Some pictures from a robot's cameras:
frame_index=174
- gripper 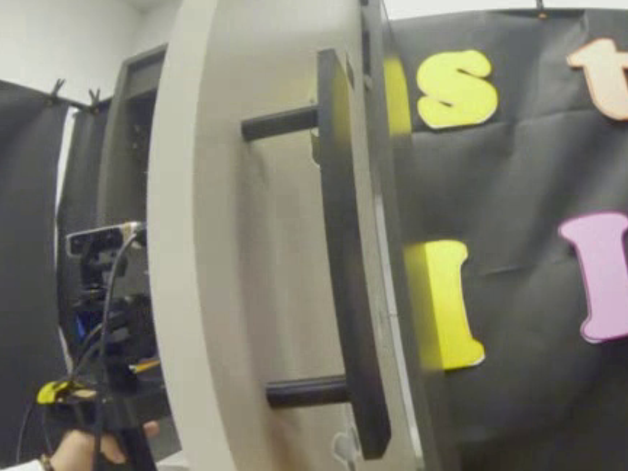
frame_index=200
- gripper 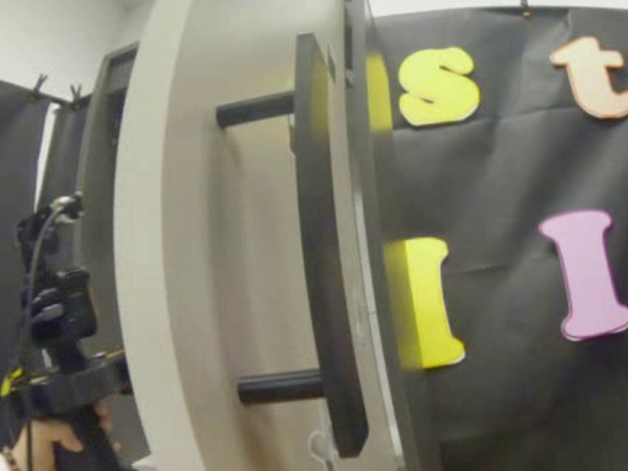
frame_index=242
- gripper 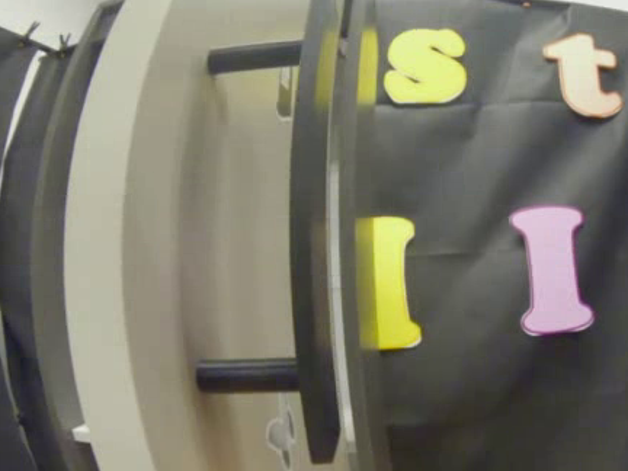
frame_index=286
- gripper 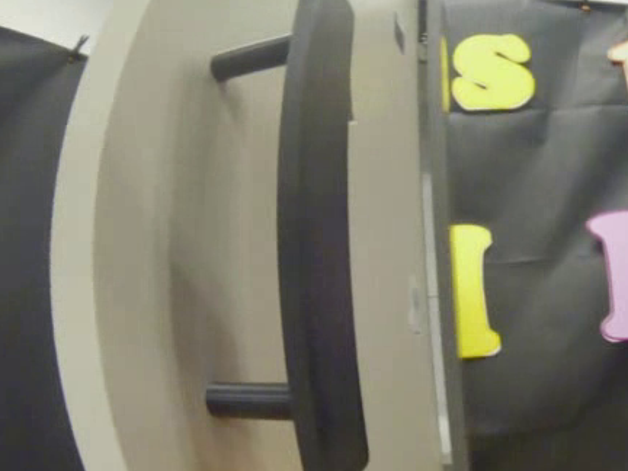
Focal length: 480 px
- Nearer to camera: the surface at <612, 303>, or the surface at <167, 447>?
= surface at <167, 447>
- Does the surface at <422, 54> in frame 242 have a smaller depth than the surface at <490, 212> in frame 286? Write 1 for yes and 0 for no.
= 0
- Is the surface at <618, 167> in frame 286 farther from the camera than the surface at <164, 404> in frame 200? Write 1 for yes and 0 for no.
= 1
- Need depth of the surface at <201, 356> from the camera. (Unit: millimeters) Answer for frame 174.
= 101
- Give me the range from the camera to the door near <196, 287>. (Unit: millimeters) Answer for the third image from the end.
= 125
